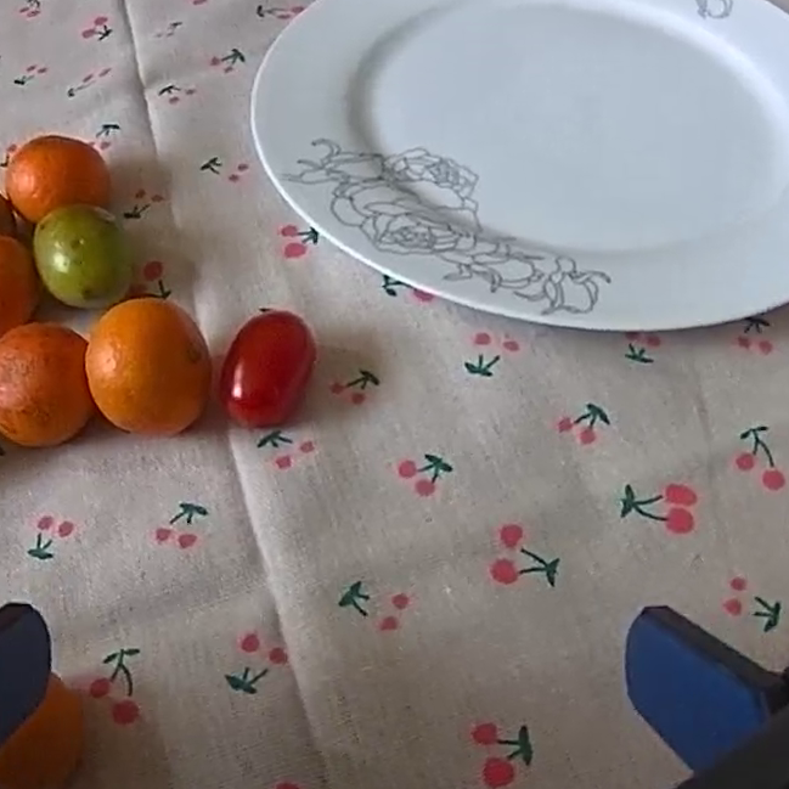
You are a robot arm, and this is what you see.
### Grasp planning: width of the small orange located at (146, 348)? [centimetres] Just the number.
2.9

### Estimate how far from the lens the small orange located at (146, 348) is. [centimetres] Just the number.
20.2

